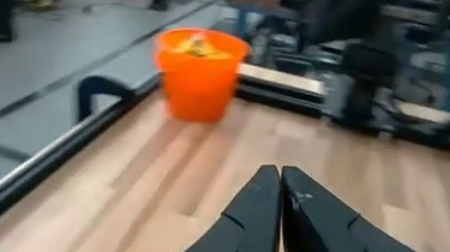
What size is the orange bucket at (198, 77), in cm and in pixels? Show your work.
True size ≈ 12.2 cm
Edges: (159, 70), (235, 79)
Size in pixels = √((235 − 159)² + (79 − 70)²) = 77 px
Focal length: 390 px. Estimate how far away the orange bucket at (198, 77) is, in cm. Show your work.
Distance from the camera = focal length × true size / size in pixels = 390 × 12.2 / 77 = 61.8 cm
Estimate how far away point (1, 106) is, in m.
2.215
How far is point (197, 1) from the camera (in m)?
4.812
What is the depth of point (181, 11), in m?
4.520
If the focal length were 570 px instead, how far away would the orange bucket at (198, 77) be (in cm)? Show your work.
Distance from the camera = focal length × true size / size in pixels = 570 × 12.2 / 77 = 90.3 cm
